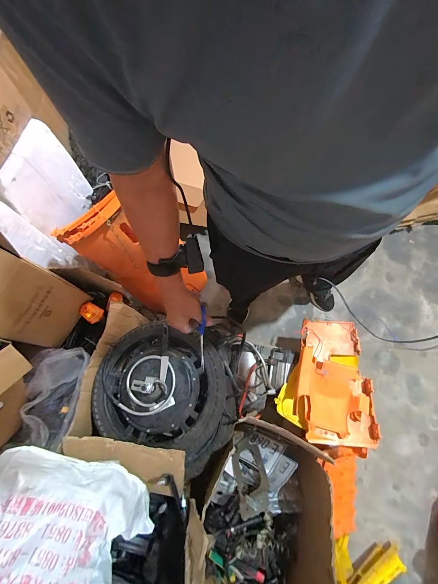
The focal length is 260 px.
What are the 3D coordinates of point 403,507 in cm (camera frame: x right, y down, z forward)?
(72.9, 85.3, 102.3)

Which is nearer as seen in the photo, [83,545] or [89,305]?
[83,545]

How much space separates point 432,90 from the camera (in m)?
0.175

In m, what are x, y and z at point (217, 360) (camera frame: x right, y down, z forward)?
(-0.004, 0.195, 0.732)

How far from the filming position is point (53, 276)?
0.679 meters

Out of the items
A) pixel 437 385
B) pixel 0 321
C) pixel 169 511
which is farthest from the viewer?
pixel 437 385

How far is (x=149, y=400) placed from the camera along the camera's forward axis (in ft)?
2.290

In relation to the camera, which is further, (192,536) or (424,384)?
(424,384)

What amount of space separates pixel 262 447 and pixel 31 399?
0.707 metres

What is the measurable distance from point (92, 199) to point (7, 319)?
0.582m

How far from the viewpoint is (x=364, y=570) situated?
0.937 meters

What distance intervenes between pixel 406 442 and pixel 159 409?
1114 mm

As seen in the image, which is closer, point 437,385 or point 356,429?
point 356,429

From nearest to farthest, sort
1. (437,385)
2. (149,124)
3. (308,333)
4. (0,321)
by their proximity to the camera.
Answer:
(149,124) < (0,321) < (308,333) < (437,385)

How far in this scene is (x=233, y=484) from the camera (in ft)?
2.811

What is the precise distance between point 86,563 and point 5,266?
0.595m

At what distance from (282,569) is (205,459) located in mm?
413

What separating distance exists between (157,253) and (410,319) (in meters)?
1.291

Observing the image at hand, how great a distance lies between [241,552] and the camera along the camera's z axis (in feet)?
2.512

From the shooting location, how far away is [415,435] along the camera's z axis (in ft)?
3.662

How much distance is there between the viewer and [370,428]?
33.63 inches

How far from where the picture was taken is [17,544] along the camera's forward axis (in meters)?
0.410

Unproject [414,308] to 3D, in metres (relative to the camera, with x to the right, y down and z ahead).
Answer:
(0.942, 0.081, 1.240)
